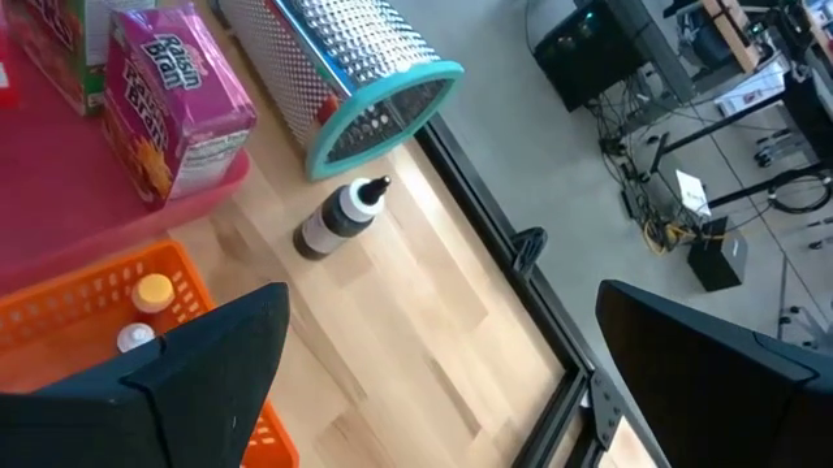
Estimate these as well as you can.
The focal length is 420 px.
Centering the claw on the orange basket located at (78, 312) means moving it 20.4 centimetres to the left and 7.3 centimetres down.
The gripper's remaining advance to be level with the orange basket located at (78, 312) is 11.2 centimetres.
